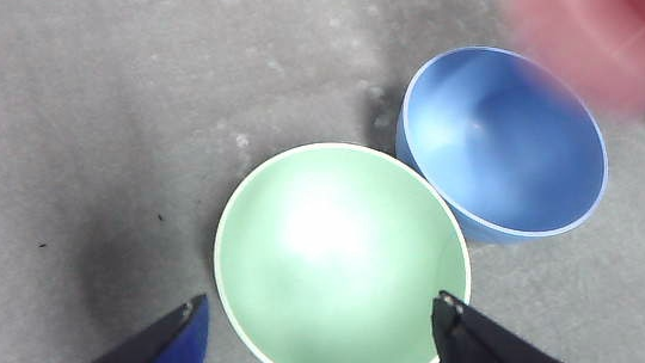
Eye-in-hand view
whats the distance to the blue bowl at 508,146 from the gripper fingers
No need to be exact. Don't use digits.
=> Three hundred forty-nine millimetres.
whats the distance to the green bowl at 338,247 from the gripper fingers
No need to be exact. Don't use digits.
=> Two hundred forty-five millimetres.
